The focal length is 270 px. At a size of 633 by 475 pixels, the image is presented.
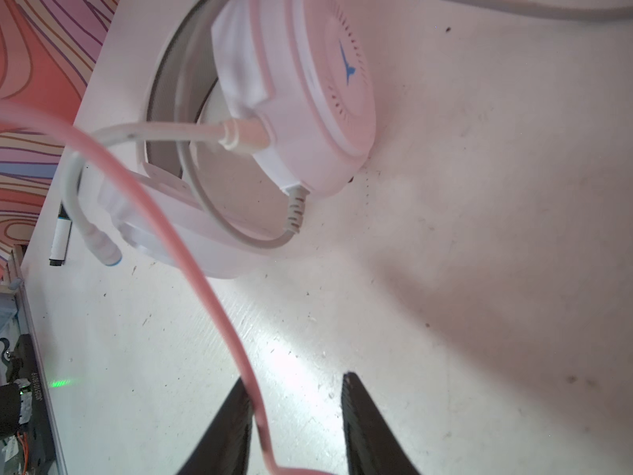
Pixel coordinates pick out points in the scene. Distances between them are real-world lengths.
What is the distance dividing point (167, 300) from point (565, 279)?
0.27m

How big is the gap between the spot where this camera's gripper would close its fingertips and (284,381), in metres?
0.09

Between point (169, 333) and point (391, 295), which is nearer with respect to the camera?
point (391, 295)

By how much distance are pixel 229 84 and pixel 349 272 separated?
0.366 ft

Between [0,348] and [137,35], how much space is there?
525mm

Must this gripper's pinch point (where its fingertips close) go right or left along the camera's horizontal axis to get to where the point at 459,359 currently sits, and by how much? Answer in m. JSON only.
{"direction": "right", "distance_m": 0.076}

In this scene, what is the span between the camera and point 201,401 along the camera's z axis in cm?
20.5

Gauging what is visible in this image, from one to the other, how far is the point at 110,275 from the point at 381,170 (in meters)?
0.32

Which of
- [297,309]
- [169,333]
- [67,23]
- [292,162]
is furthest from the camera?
[67,23]

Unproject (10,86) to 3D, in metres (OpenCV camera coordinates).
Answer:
(-0.491, -0.227, 0.389)

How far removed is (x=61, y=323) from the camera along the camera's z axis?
342mm

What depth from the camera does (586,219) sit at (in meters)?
0.12

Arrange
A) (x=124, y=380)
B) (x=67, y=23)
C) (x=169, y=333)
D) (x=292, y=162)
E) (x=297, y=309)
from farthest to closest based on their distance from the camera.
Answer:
(x=67, y=23) → (x=124, y=380) → (x=169, y=333) → (x=297, y=309) → (x=292, y=162)

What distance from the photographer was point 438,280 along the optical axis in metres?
0.14

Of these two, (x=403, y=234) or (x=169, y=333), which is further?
(x=169, y=333)

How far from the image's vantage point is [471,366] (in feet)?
0.43

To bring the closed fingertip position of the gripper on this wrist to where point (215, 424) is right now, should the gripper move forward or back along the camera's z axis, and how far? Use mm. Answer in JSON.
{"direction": "back", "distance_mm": 26}

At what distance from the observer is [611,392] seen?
0.360 ft

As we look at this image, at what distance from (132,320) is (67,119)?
438 mm

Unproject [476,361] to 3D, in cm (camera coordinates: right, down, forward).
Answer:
(7.4, 5.4, 12.9)

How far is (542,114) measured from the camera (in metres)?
0.13

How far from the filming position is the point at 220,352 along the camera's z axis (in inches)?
7.95

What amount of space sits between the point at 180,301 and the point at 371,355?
6.78 inches

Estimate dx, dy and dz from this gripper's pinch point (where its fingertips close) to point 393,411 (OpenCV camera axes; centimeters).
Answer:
(4.8, 3.5, 4.8)

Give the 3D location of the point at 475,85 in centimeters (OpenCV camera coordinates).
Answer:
(8.2, -7.4, 14.5)

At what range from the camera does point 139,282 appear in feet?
0.87
